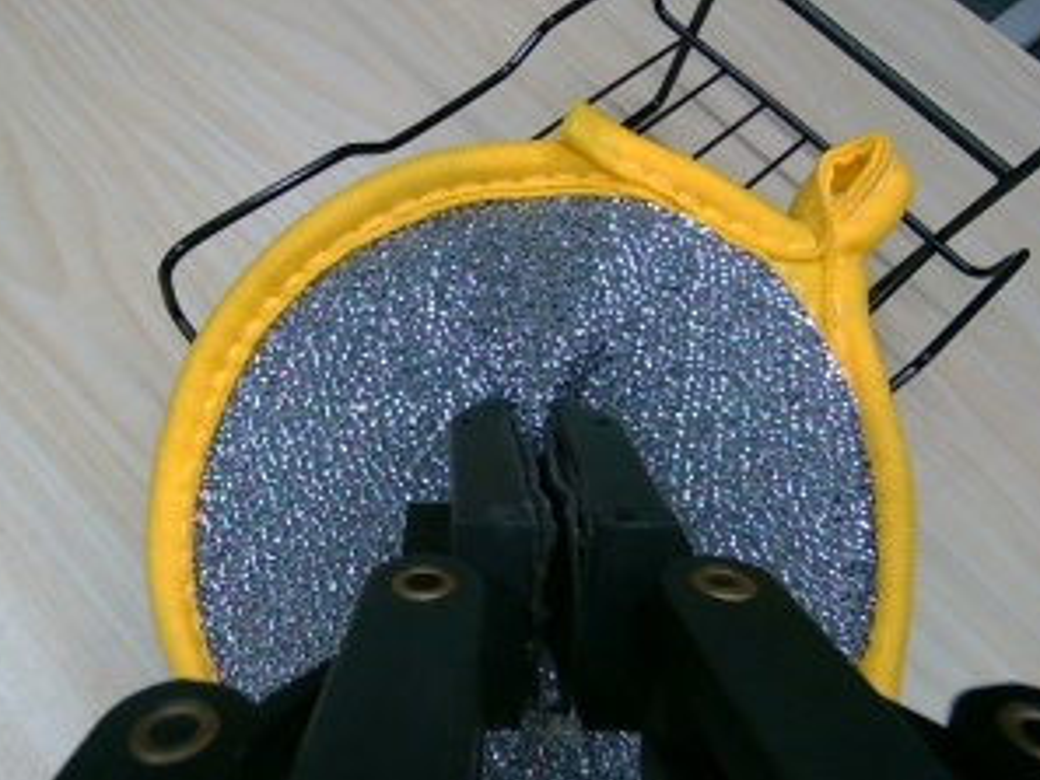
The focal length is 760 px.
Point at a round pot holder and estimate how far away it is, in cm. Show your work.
Position in the image: (530, 271)
Endpoints: (173, 400), (891, 400)
Size in pixels = 891 - 173 = 718 px
True size: about 11.8 cm
Distance from the camera = focal length * true size / size in pixels = 760 * 11.8 / 718 = 12.5 cm
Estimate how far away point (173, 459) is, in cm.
12.2
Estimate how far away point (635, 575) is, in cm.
7.7
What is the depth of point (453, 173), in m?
0.124
